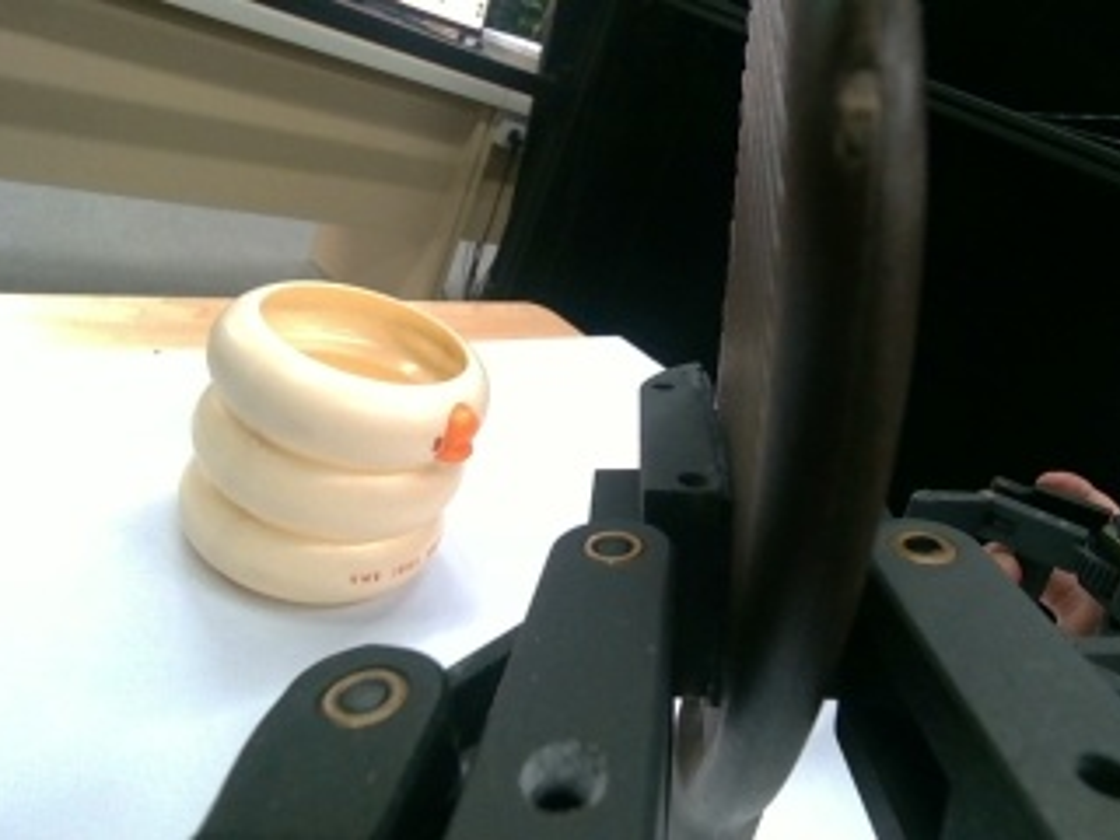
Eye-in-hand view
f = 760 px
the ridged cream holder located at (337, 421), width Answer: The ridged cream holder located at (337, 421): about 9.7 centimetres.
